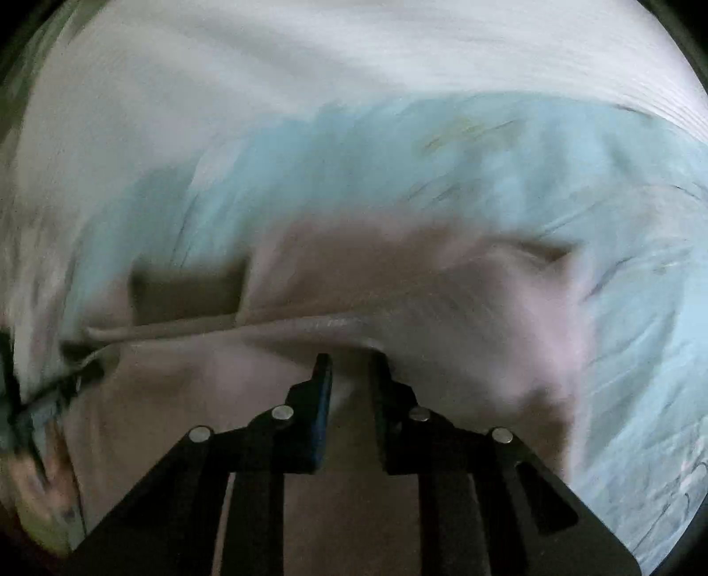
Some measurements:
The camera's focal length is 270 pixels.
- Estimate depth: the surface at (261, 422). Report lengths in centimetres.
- Roughly 7 centimetres
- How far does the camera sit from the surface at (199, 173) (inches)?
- Roughly 9 inches
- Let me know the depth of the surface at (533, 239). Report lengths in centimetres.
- Roughly 11 centimetres
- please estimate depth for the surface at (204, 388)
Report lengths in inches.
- Roughly 6 inches
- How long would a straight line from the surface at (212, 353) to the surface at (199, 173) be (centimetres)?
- Roughly 20 centimetres
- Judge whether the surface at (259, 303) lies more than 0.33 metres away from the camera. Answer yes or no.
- No
